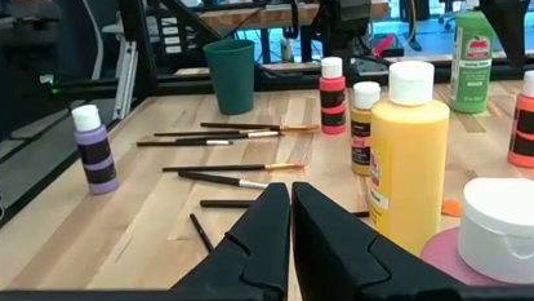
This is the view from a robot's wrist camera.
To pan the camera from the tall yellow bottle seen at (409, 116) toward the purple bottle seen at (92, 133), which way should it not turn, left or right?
Right.
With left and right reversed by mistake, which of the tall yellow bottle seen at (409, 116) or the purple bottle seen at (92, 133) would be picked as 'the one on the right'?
The purple bottle.
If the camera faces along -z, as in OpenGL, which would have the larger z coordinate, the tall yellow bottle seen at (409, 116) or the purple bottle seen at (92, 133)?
The tall yellow bottle.
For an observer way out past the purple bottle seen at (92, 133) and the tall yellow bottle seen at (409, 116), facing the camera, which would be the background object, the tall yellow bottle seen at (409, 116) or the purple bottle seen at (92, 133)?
The tall yellow bottle.
